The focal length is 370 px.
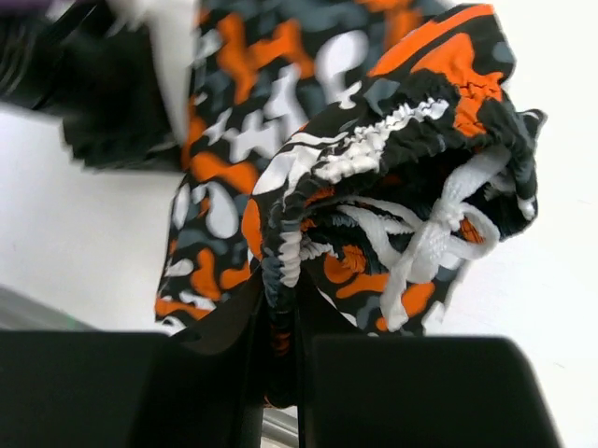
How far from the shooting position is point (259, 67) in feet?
0.998

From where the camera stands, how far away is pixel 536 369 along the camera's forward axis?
13.07 inches

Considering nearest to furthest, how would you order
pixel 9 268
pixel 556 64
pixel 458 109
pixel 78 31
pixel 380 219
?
1. pixel 458 109
2. pixel 380 219
3. pixel 78 31
4. pixel 556 64
5. pixel 9 268

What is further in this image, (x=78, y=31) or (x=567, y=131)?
(x=567, y=131)

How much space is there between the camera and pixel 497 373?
31 mm

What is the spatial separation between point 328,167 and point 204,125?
10.30 inches

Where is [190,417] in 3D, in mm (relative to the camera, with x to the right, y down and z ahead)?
(-14, 24, 47)

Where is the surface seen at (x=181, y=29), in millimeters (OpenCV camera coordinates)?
(-105, -179, 324)

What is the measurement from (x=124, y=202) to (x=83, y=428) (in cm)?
36.1

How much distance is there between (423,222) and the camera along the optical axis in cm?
12.0

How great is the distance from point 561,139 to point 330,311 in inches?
12.28

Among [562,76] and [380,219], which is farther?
[562,76]

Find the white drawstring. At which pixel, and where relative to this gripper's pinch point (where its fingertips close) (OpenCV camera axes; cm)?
[434,233], offset (5.0, -1.5, -3.3)

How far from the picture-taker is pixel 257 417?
8.7cm

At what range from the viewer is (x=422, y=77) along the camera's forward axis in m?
0.094

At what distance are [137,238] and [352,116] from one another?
1.024 feet

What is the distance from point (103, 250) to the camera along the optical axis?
1.189 ft

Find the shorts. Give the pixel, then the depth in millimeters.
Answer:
(280, 92), 300 millimeters

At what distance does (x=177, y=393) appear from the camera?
0.135ft
